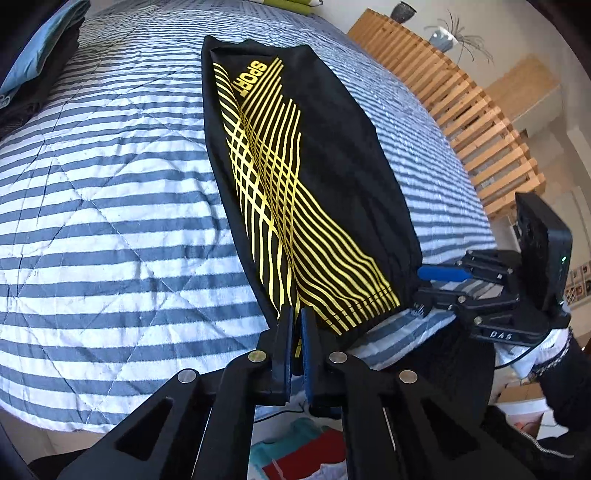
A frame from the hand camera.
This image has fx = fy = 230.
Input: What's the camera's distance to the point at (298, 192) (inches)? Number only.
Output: 7.1
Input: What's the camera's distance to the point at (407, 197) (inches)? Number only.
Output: 11.6
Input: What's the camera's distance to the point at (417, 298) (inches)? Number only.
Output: 7.6
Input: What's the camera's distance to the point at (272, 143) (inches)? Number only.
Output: 7.6
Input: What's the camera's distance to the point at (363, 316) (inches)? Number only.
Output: 6.6
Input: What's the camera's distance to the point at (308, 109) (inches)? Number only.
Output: 9.5
